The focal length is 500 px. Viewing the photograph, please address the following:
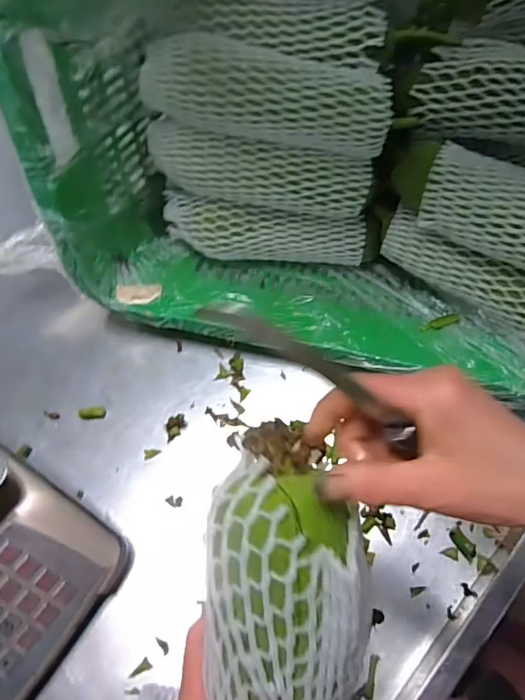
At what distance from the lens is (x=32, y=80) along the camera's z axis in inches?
16.77

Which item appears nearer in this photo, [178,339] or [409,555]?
[409,555]

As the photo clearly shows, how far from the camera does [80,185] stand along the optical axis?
0.50 meters

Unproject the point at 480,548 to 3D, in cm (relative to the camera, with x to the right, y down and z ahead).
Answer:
(21.4, 19.5, 46.4)

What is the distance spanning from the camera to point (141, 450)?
533mm

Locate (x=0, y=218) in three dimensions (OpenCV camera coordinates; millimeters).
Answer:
(-334, -167, 673)

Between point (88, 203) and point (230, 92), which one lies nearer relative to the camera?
point (230, 92)

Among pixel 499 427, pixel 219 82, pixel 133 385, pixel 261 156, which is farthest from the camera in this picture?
pixel 133 385

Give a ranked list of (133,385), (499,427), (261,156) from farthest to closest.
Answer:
(133,385)
(261,156)
(499,427)

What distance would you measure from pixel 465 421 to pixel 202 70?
391 mm

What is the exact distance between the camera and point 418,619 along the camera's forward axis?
44.2 cm

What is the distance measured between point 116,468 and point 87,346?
16.0 centimetres

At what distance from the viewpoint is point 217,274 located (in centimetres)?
60.0

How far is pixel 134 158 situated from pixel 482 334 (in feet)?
1.42

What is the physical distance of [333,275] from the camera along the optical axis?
605 millimetres

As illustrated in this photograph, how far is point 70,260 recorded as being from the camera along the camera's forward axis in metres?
0.53

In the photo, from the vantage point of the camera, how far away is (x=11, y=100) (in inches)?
16.31

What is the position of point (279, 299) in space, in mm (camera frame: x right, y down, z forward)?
(21, -56, 574)

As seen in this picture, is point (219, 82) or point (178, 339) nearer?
point (219, 82)

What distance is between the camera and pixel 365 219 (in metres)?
0.57

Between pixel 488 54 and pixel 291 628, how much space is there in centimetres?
51.2

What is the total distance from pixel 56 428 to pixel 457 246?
0.47 m

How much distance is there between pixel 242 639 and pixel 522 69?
507mm
